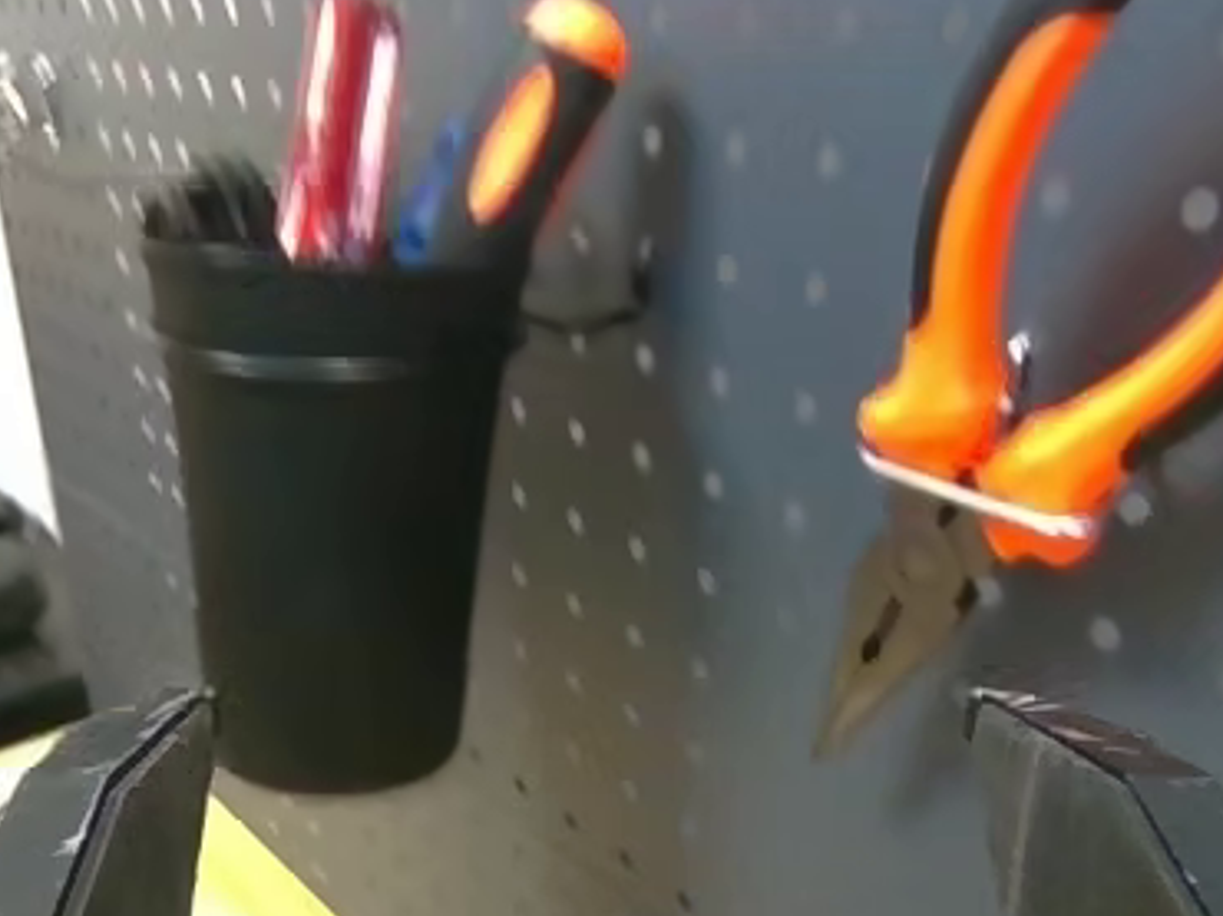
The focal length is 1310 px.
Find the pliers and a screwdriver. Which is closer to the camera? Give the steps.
Pliers: at (993, 487), depth: about 21.2 cm
Screwdriver: at (540, 114), depth: about 26.3 cm
Compare the depths: 21.2 < 26.3
Closer to the camera: pliers
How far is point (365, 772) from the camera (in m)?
0.297
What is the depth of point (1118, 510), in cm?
22.9
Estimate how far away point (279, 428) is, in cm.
26.1
